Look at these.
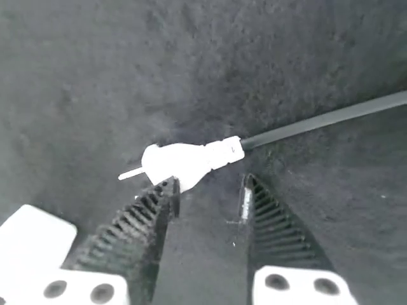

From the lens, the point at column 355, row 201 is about 12.9cm away.
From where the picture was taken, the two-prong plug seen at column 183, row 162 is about 11.8cm away.
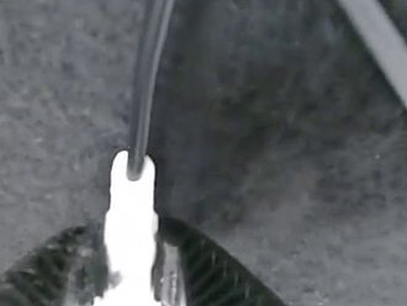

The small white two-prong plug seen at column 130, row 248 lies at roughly 11.3cm from the camera.
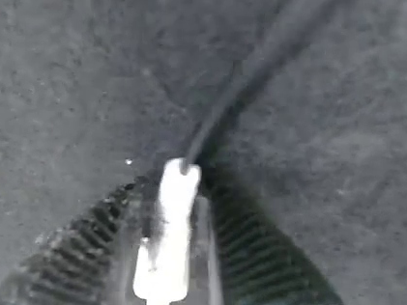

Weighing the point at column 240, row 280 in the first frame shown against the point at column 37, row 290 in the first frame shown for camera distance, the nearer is the point at column 37, row 290 in the first frame shown.
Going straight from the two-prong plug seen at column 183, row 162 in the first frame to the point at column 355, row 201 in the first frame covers 7.8cm.
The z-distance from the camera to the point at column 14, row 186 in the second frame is 11.2cm.
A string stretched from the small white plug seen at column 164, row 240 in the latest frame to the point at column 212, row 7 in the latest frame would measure 6.4cm.
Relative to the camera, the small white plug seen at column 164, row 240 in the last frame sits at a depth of 11.8cm.
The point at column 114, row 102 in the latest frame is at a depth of 10.2cm.
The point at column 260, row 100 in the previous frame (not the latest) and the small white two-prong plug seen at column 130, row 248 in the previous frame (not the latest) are 4.1cm apart.
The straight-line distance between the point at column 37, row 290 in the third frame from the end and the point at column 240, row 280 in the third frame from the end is 11.2cm.
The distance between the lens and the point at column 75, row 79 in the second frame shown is 9.1cm.
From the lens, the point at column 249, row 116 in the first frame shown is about 11.6cm away.
